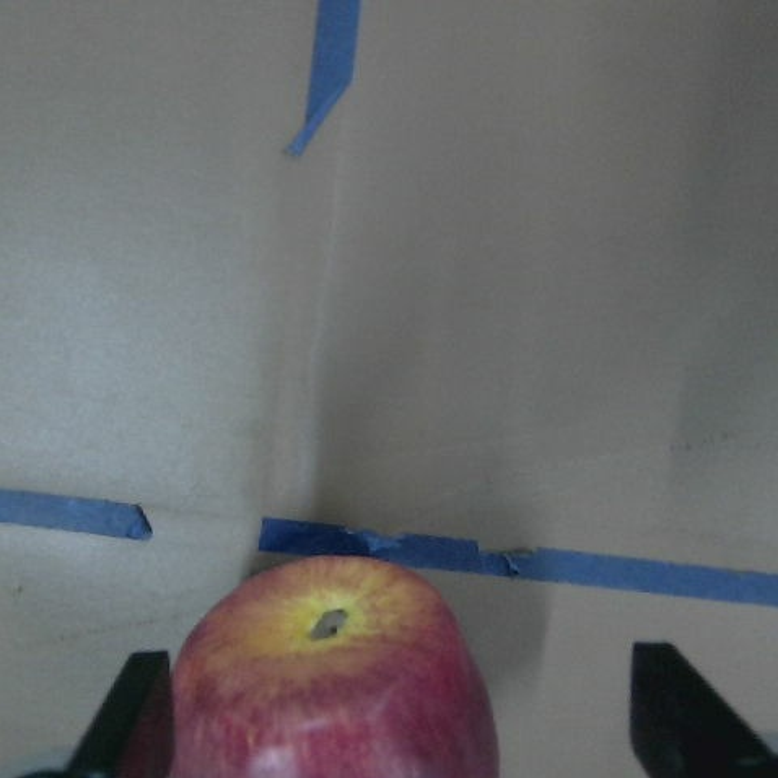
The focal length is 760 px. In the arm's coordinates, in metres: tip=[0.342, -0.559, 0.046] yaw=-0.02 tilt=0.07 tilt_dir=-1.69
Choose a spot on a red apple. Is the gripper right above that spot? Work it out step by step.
Red apple: pixel (331, 671)
Spot straight below the gripper: (395, 663)
Error right in the image ≈ -0.014 m
Error up in the image ≈ 0.003 m
Image right, in the arm's axes = (cos(yaw), sin(yaw)) = (cos(-0.02), sin(-0.02)) = (1.000, -0.020)
Image up, in the arm's axes = (-sin(yaw), cos(yaw)) = (0.020, 1.000)
Move = error right × image right + error up × image up = -0.014 × (1.000, -0.020) + 0.003 × (0.020, 1.000) = (-0.014, 0.003) m
New position = tip + move = (0.342, -0.559) + (-0.014, 0.003) = (0.328, -0.556) m
Distance to move = √((-0.014)² + 0.003²) = 0.014 m
Lined up (within 0.02 m)? 0.014 < 0.02, so yes
